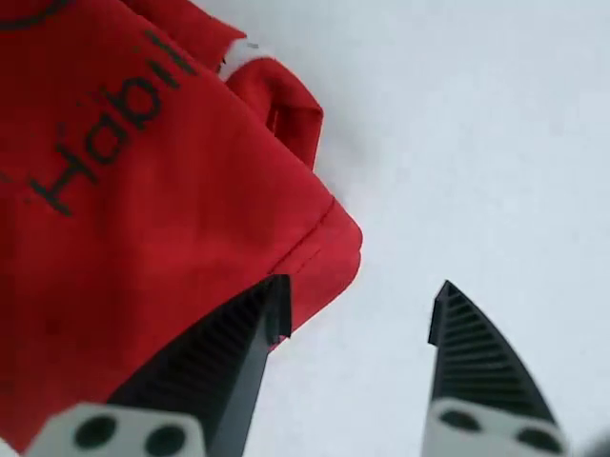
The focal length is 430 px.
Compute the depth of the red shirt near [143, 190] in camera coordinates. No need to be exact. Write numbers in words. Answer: one hundred forty-one millimetres
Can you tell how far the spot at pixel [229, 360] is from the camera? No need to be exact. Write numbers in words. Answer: ninety-five millimetres
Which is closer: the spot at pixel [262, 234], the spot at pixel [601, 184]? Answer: the spot at pixel [262, 234]
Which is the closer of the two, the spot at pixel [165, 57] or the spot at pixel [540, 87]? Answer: the spot at pixel [165, 57]
